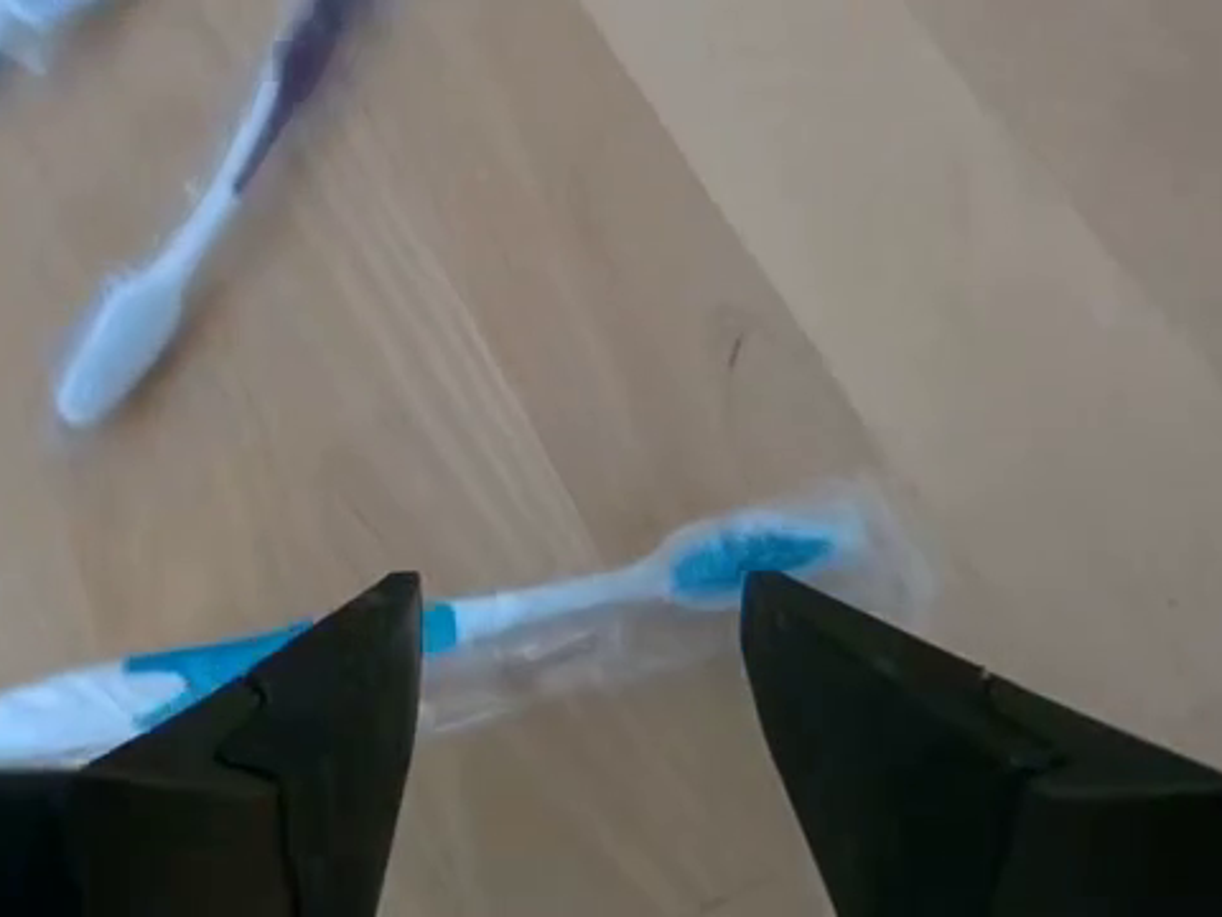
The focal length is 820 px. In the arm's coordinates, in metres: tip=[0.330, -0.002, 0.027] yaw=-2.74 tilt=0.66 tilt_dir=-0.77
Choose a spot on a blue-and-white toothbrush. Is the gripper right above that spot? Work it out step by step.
Blue-and-white toothbrush: pixel (556, 599)
Spot straight below the gripper: (614, 613)
Error right in the image ≈ -0.010 m
Error up in the image ≈ 0.003 m
Image right, in the arm's axes = (cos(yaw), sin(yaw)) = (cos(-2.74), sin(-2.74)) = (-0.920, -0.391)
Image up, in the arm's axes = (-sin(yaw), cos(yaw)) = (0.391, -0.920)
Move = error right × image right + error up × image up = -0.010 × (-0.920, -0.391) + 0.003 × (0.391, -0.920) = (0.010, 0.001) m
Goal = tip + move = (0.330, -0.002) + (0.010, 0.001) = (0.340, -0.001) m
Length of the move = √(0.010² + 0.001²) = 0.010 m
Lined up (within 0.02 m)? 0.010 < 0.02, so yes
